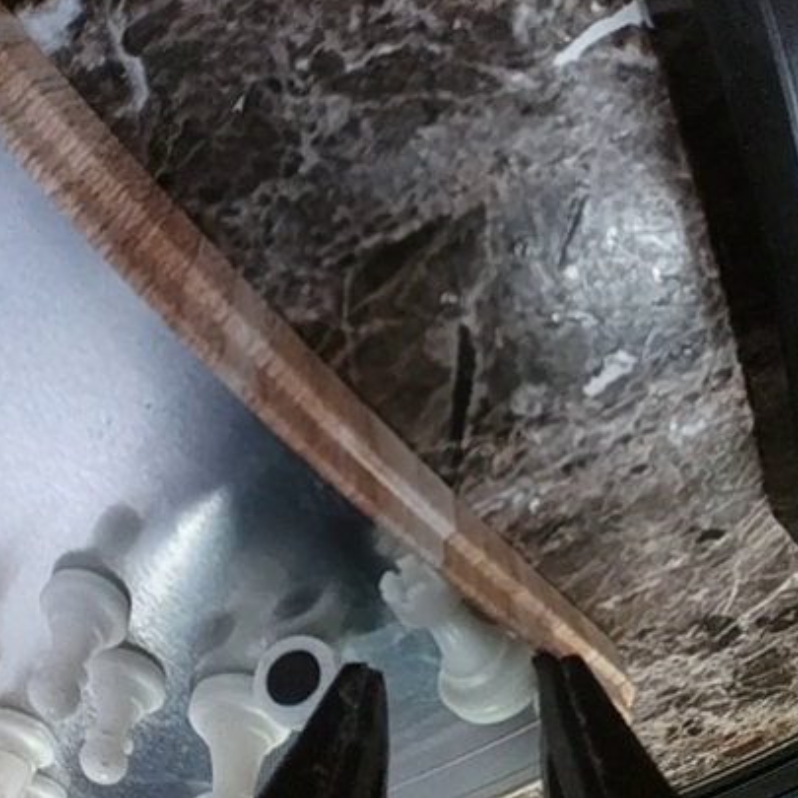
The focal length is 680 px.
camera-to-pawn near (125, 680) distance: 0.099 metres
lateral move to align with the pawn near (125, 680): 0.059 metres left
